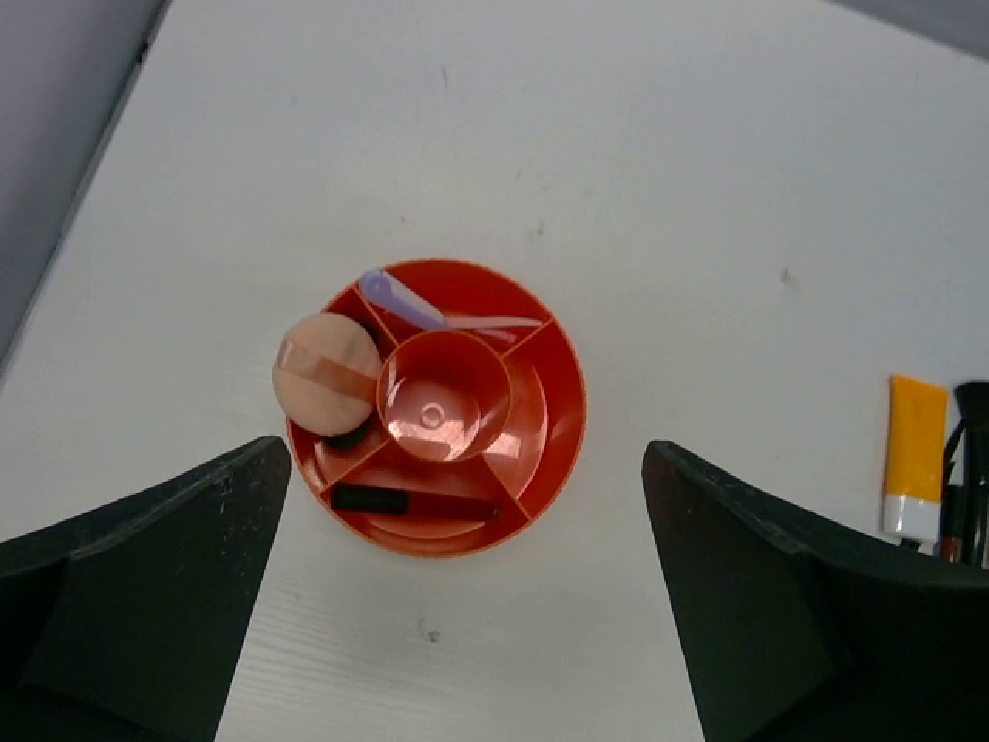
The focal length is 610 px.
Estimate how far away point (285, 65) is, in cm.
41.5
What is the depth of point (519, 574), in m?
0.38
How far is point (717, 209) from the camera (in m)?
0.45
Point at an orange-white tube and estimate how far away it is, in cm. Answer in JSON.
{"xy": [918, 405], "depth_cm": 43.3}
